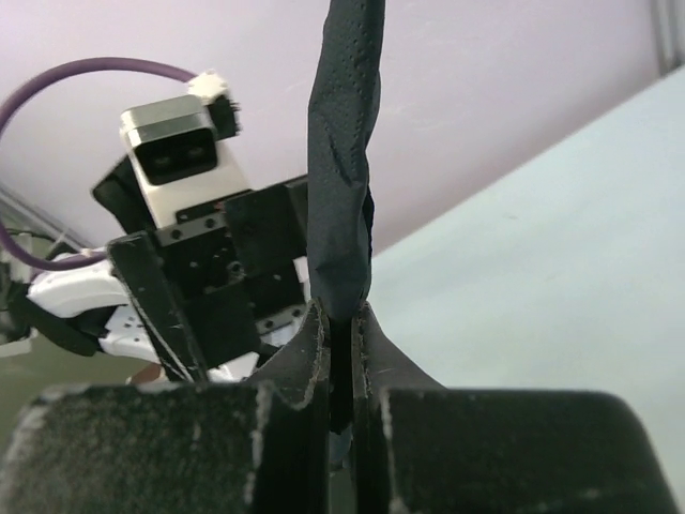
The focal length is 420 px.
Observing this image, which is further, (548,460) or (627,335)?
(627,335)

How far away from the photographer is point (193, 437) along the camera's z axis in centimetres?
3.2

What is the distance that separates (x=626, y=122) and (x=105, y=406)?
812mm

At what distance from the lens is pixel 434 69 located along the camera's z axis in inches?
26.32

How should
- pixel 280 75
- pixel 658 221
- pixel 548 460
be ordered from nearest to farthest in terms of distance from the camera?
pixel 548 460, pixel 658 221, pixel 280 75

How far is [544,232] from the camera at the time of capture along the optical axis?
616mm

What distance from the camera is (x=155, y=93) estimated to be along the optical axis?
0.621 meters

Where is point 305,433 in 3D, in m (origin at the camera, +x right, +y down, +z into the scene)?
(-0.005, 0.020, 0.047)

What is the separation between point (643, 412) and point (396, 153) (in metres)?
0.521

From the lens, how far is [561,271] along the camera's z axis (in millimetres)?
559

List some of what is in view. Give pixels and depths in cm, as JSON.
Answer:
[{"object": "napkin", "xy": [343, 161], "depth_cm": 10.6}]

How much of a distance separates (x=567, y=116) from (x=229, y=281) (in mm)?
733

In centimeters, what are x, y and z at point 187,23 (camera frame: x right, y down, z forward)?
(-22.4, -33.2, 58.2)

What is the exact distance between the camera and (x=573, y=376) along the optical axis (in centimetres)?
46.7

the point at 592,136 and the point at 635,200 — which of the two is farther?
the point at 592,136

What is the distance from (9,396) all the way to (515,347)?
1373 millimetres

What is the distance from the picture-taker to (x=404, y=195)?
0.797 m

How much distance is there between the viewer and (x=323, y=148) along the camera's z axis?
107 mm
